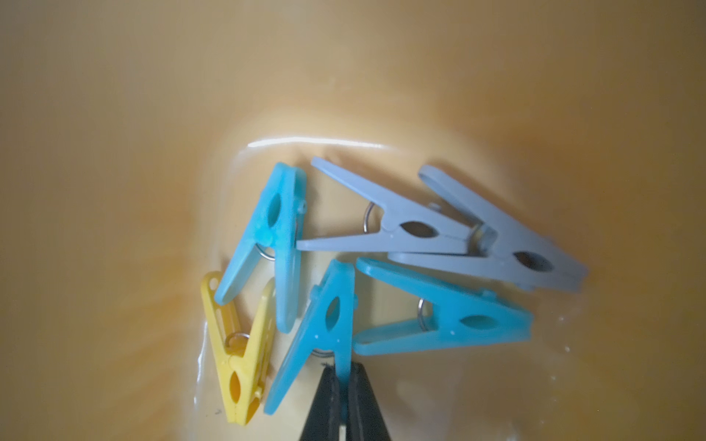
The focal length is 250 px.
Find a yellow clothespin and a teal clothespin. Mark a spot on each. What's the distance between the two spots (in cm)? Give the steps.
Yellow clothespin: at (241, 351), depth: about 9.7 cm
Teal clothespin: at (273, 228), depth: about 8.6 cm
Gap in the image plane: about 4.7 cm
Depth gap = 9.7 - 8.6 = 1.1 cm
Straight-line distance = sqrt(gap in the image plane^2 + depth gap^2) = sqrt(4.7^2 + 1.1^2) = 4.8 cm
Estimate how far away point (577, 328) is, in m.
0.078
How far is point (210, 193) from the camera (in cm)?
9.5
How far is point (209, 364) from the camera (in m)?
0.107
